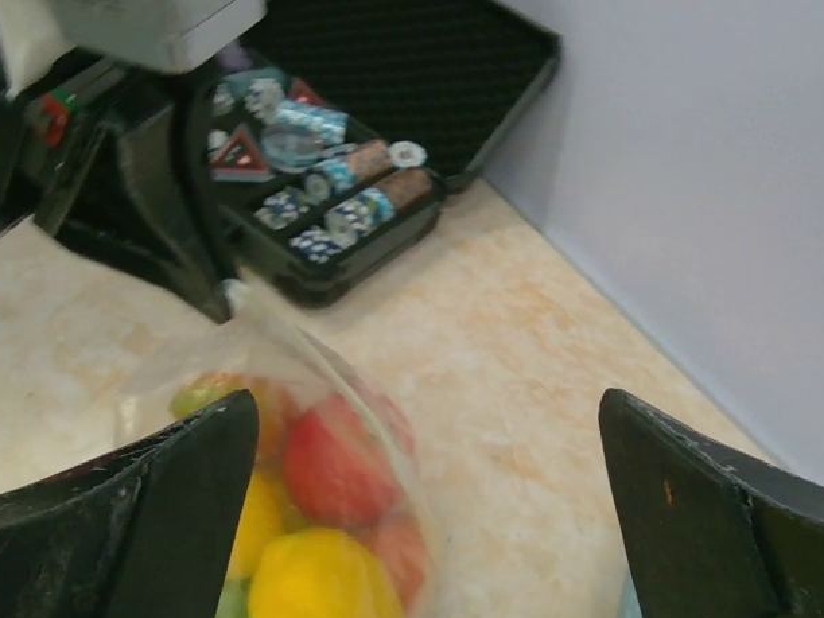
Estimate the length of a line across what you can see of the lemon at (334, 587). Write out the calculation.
Real size ≈ 6.7 cm
Edges: (251, 587), (392, 587)
Size in pixels = 392 − 251 = 141 px
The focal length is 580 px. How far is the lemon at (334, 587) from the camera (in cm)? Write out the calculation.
Distance = focal length × real size ÷ size in pixels = 580 × 6.7 ÷ 141 = 27.6 cm
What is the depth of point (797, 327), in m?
0.556
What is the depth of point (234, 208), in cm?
50.2
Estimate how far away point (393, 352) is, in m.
0.523
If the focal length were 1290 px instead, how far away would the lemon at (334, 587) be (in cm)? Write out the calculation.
Distance = focal length × real size ÷ size in pixels = 1290 × 6.7 ÷ 141 = 61.3 cm
